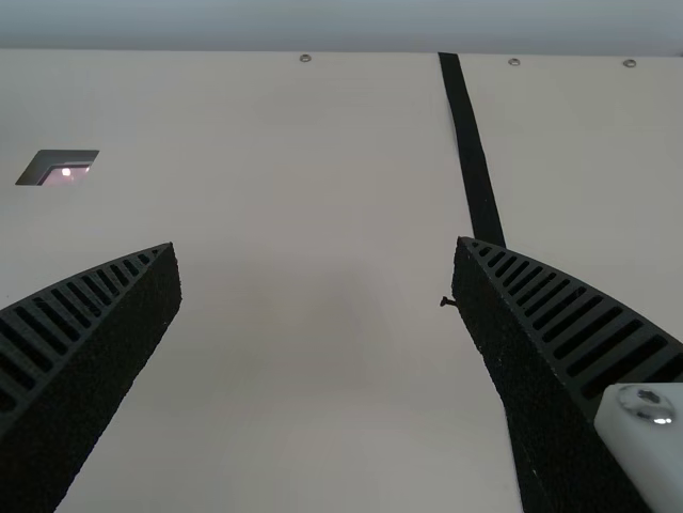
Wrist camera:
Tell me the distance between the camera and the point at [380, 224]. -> 35.7 cm or so.
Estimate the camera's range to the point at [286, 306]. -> I'd say 31.0 cm.
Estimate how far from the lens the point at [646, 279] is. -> It's roughly 32.3 cm from the lens.
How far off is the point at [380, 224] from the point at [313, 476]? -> About 19.8 cm apart.
